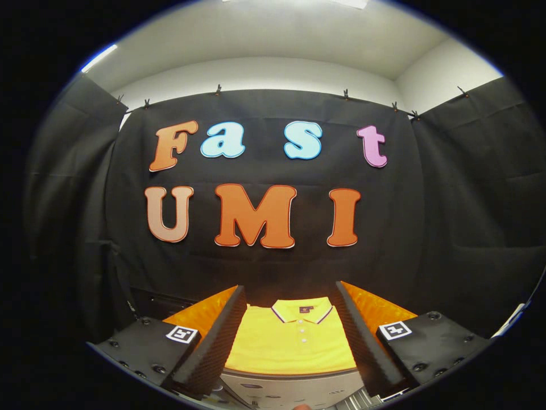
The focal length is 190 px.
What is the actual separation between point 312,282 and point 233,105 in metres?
1.102

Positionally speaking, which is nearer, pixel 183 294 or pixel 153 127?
pixel 183 294

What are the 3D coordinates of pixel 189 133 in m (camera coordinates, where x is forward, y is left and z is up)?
(0.845, 0.444, 0.429)

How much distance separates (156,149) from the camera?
0.831m

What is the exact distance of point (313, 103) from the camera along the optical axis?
0.883 m

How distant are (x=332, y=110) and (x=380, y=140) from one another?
1.084 feet

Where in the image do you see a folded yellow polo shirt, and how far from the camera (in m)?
(290, 341), 0.282 m

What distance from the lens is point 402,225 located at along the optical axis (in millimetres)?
776

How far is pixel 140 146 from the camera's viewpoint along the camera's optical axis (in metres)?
0.826

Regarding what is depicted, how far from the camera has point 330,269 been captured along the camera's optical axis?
29.72 inches

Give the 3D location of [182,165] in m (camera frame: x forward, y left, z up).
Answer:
(0.813, 0.439, 0.218)

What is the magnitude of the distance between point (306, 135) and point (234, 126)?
0.363 m

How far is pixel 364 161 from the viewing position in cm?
82.5

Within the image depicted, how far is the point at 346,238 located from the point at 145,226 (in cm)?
98.6

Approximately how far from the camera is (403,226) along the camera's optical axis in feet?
2.542

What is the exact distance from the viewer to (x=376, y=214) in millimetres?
786
